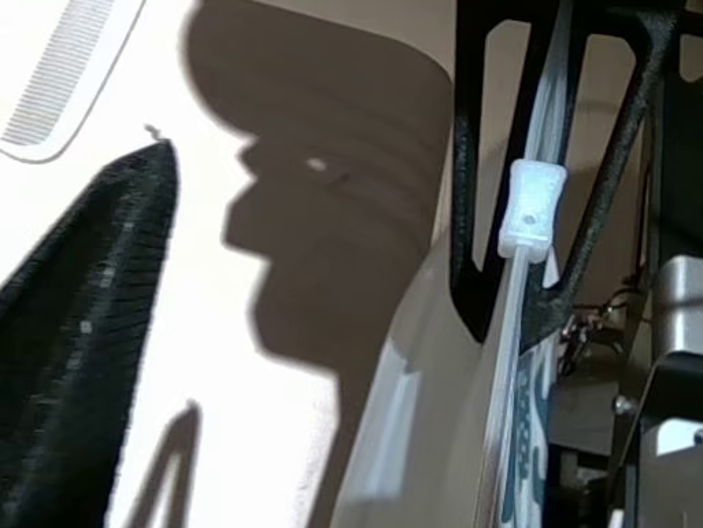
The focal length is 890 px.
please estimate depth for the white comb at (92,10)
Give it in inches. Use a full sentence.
The white comb at (92,10) has a depth from the camera of 13.6 in.
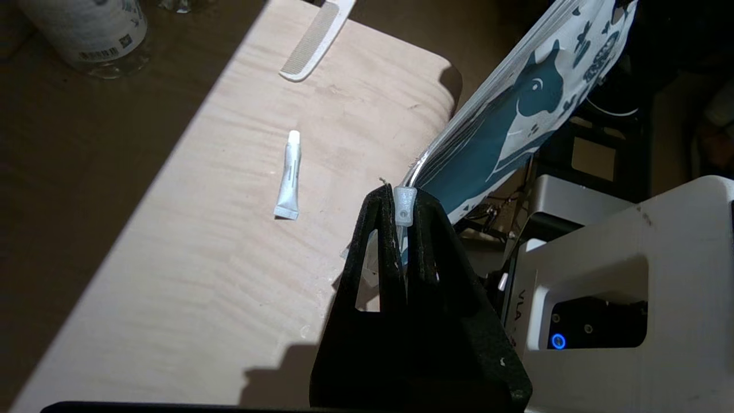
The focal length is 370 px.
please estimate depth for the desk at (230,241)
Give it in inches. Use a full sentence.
The desk at (230,241) has a depth from the camera of 10.9 in.
